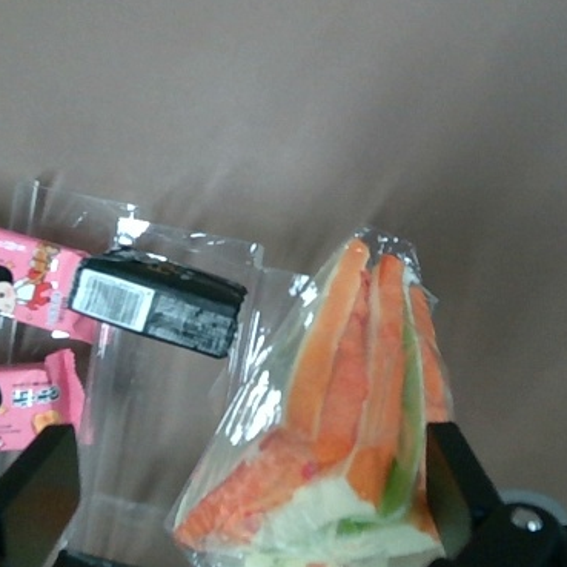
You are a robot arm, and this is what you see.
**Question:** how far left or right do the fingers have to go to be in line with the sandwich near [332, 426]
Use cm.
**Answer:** 2.0 centimeters right, approximately.

